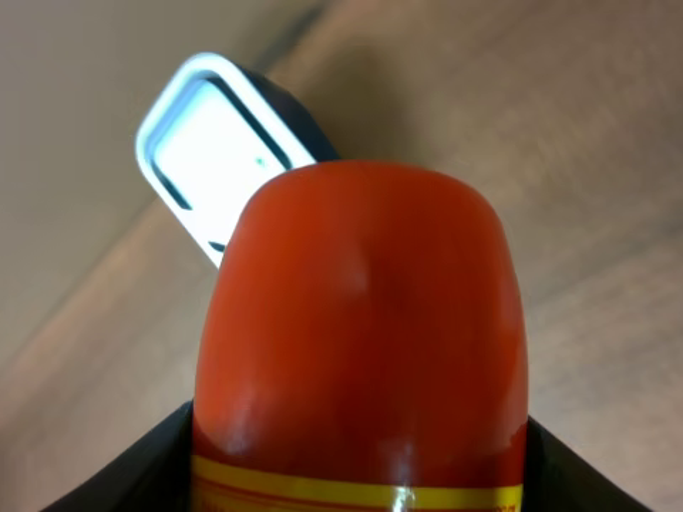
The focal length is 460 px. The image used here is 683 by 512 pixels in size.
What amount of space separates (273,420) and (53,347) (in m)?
0.54

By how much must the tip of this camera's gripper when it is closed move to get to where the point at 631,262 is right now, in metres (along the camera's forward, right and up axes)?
(0.114, 0.132, 0.032)

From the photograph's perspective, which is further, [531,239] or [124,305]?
[124,305]

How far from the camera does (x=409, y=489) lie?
0.06 metres

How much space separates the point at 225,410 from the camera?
7.2cm

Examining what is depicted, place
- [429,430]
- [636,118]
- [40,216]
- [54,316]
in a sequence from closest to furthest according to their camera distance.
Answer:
[429,430] < [636,118] < [40,216] < [54,316]

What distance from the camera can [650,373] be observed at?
204 millimetres

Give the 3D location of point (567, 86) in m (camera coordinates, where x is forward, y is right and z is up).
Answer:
(0.227, 0.113, 0.085)

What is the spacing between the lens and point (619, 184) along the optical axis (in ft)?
0.70

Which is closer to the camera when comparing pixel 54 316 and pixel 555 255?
pixel 555 255

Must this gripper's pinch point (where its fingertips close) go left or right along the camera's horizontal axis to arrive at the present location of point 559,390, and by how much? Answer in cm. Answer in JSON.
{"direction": "right", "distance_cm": 10.6}

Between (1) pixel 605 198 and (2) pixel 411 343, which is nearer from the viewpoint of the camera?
(2) pixel 411 343

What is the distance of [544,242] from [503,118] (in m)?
0.07

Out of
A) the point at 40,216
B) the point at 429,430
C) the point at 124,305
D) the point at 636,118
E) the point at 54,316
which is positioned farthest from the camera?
the point at 54,316

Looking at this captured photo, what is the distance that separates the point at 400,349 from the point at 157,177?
0.24 meters

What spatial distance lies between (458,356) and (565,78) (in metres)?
0.21

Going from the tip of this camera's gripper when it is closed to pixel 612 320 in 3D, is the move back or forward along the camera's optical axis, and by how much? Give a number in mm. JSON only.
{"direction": "forward", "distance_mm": 118}

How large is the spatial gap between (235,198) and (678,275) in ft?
0.72

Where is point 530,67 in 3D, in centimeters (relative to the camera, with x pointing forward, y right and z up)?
(23.8, 9.9, 9.9)

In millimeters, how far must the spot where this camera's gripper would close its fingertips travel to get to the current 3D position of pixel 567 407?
172

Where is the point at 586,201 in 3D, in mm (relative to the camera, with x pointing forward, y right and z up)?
(220, 119, 27)

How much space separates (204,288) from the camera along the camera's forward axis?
1.217 feet

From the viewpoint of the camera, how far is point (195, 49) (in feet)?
1.00

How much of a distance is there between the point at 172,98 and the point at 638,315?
0.858 ft

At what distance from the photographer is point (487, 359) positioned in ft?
0.23

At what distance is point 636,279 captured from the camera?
0.21 m

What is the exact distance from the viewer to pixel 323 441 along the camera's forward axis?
65 millimetres
